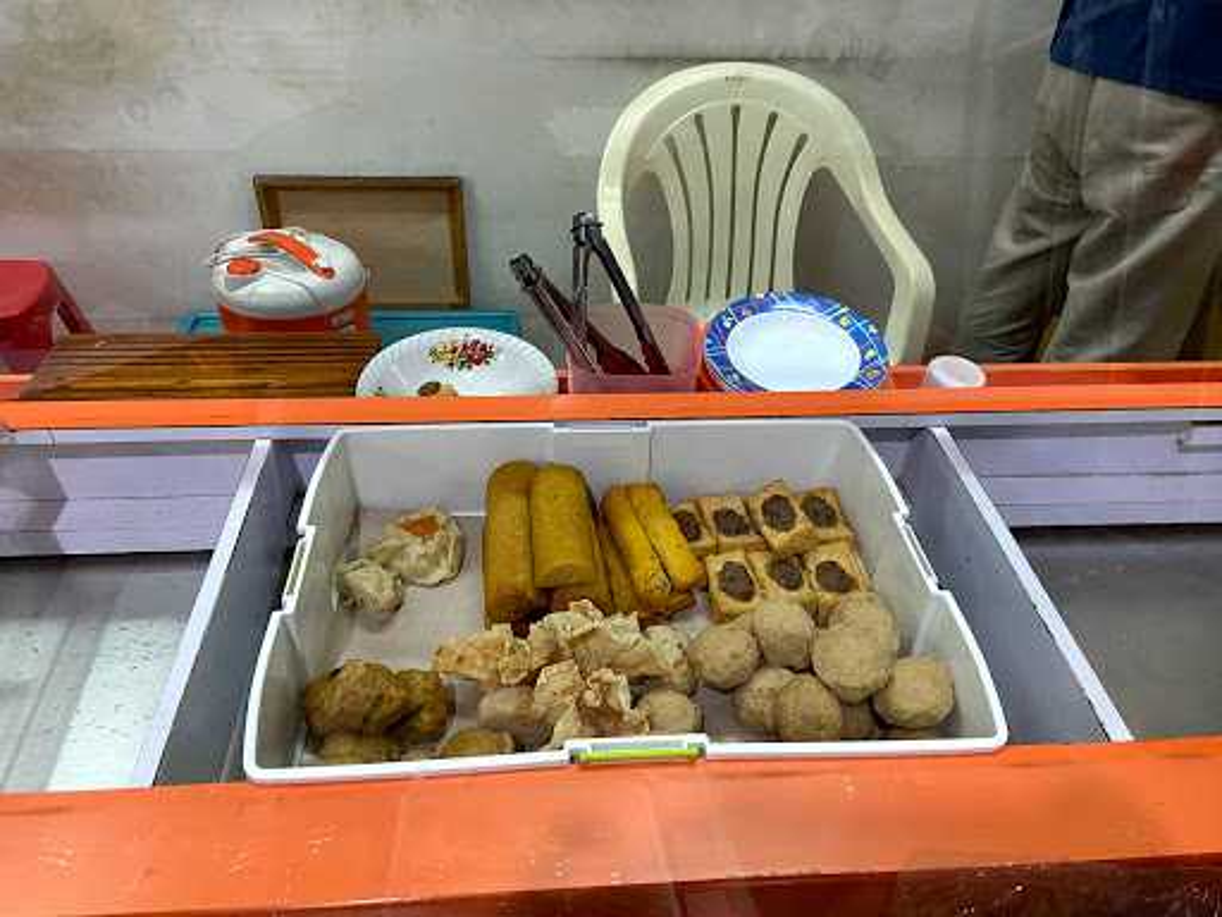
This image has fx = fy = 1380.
line length the surface at (433, 579) to the yellow fried roll located at (509, 545):
0.08 m
line length the white ceramic plate located at (459, 364) to the stacked plate located at (793, 345):
0.33 m
line length the metal tongs located at (578, 306) to the surface at (998, 10):
0.84 m
line length the surface at (1010, 70) to the surface at (748, 545):
0.92 m
distance camera to the metal tongs located at (578, 306):
1.23 m
the stacked plate located at (793, 345) vs the yellow fried roll located at (509, 545) nearer:
the yellow fried roll
